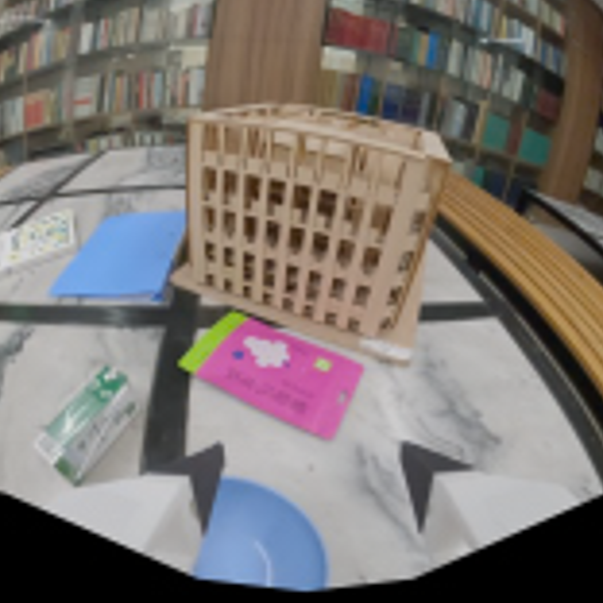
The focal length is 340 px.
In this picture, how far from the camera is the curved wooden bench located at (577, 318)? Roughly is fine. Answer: Estimated at 28 in.
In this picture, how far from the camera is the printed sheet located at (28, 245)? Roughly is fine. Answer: Estimated at 22 in.
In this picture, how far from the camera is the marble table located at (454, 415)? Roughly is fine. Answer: Estimated at 15 in.
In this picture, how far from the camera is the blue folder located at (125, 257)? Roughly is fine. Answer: Estimated at 22 in.
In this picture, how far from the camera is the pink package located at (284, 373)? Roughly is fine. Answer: Estimated at 16 in.
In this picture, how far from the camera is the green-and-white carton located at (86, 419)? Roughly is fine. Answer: Estimated at 10 in.
